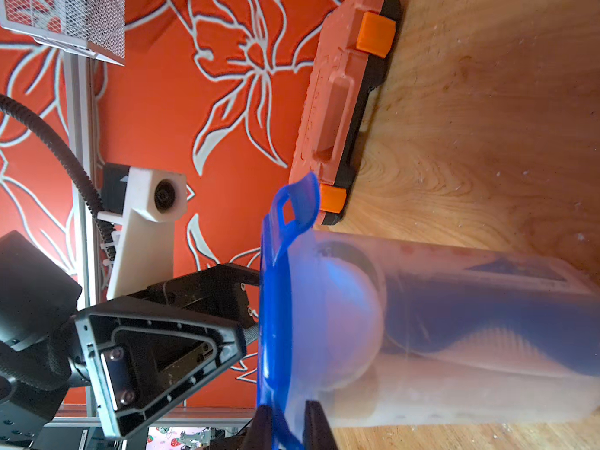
* **the fitted lid at [275, 314] along-axis offset from the gripper tips:** 2.0 cm
* **the fitted lid at [275, 314] offset left or right of the fingertips:** left by 0.6 cm
